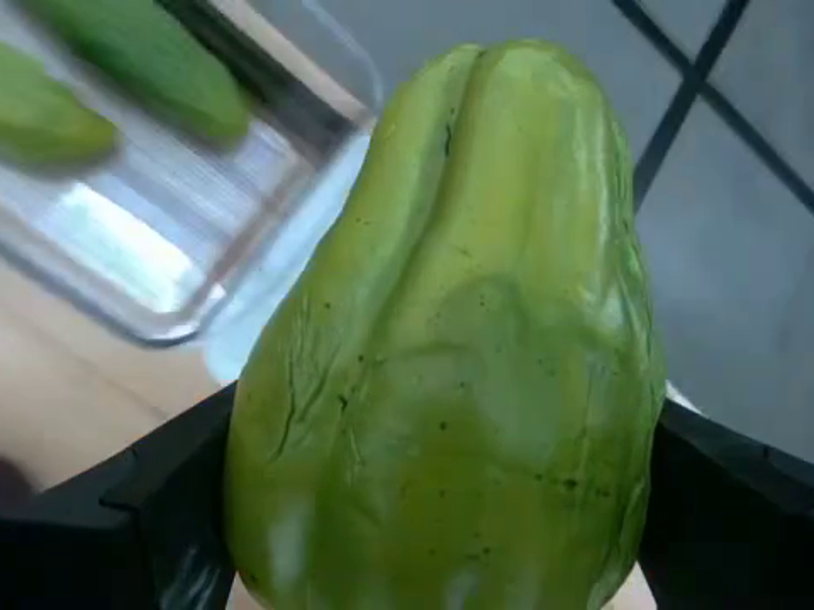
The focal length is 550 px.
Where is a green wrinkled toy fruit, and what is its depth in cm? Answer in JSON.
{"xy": [446, 339], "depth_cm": 6.9}
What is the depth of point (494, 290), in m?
0.071
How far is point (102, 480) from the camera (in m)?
0.065
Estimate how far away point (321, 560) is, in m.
0.069
